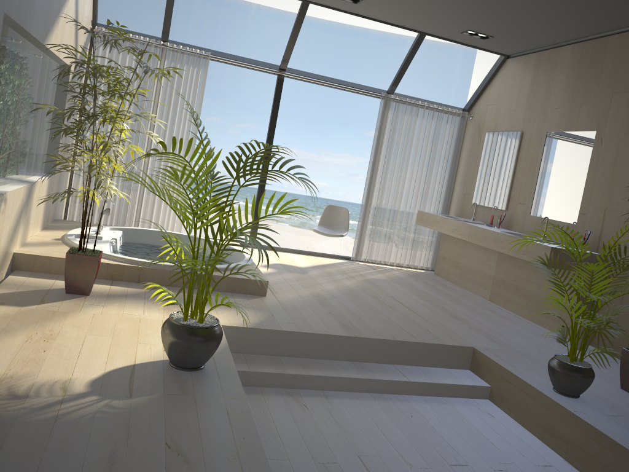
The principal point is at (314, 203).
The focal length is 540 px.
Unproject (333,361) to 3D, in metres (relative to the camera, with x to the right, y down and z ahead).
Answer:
(0.12, 1.05, 3.60)

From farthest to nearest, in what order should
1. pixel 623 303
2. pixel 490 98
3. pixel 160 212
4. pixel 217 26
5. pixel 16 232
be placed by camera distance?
pixel 217 26 > pixel 490 98 > pixel 160 212 > pixel 623 303 > pixel 16 232

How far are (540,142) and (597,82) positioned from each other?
0.83m

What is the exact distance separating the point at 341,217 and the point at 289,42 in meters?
2.07

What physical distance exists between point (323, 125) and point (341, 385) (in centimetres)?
1390

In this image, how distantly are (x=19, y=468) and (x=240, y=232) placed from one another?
1196 millimetres

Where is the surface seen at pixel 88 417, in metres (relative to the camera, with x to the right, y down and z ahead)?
(-0.85, 0.80, 2.04)

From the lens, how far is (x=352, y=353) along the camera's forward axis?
3663 millimetres

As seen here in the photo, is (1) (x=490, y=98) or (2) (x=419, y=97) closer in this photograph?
(1) (x=490, y=98)

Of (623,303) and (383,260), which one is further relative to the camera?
(383,260)

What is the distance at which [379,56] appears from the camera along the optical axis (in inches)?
658

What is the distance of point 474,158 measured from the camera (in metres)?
6.72

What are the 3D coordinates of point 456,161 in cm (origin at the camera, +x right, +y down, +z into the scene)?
(181, -54, 694)

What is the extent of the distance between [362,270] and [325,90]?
11291 mm

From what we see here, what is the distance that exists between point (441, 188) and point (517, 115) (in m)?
1.34

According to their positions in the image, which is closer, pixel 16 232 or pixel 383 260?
pixel 16 232

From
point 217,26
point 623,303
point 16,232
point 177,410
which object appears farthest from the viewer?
point 217,26

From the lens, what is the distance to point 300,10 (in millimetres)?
5733

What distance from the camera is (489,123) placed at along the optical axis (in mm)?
6525

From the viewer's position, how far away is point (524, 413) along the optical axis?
3.34m

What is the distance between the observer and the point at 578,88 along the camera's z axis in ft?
17.1

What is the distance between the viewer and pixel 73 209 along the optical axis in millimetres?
5749

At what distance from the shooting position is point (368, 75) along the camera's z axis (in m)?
16.8
